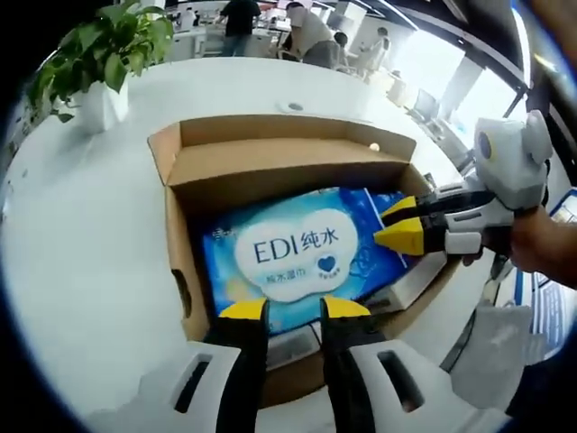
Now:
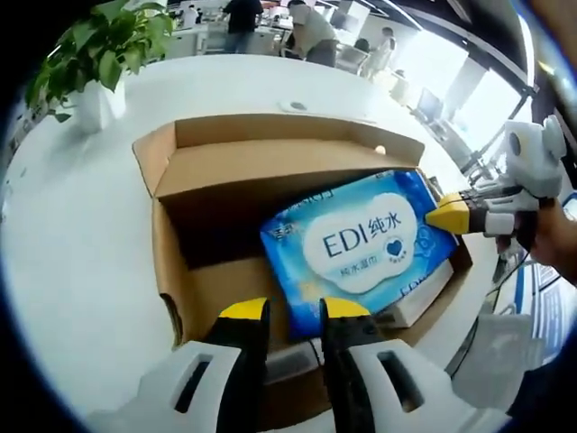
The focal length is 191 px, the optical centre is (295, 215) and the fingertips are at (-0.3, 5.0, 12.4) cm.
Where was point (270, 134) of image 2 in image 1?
[269, 134]
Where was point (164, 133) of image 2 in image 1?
[171, 131]
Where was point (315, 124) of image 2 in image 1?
[313, 124]
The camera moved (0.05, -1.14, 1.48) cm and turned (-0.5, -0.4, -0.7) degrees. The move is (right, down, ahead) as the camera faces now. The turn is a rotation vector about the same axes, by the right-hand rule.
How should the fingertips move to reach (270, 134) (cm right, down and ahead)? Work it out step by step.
In image 1: (269, 134)
Lens distortion: small
Corrected for the turn = (269, 134) rotated by (0.5, 0.4, 0.7) degrees = (271, 132)
Parallax in y = 132 - 134 = -2 px, too small to triangulate
Depth by eye ≈ 26.1 cm
Right of the camera ≈ -3.8 cm
Down from the camera ≈ -11.8 cm
From the fingertips = (right, down, depth) - fingertips = (-3.8, -11.8, 26.1) - (-0.3, 5.0, 12.4) = (-3.5, -16.8, 13.7) cm
Between the fingers? no
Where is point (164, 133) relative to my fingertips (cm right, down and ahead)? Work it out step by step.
In image 1: (171, 131)
Lens distortion: too large to triangulate
Depth by eye ≈ 14.5 cm
Right of the camera ≈ -13.2 cm
Down from the camera ≈ -8.2 cm
From the fingertips = (right, down, depth) - fingertips = (-13.2, -8.2, 14.5) - (-0.3, 5.0, 12.4) = (-12.9, -13.2, 2.1) cm
Between the fingers? no
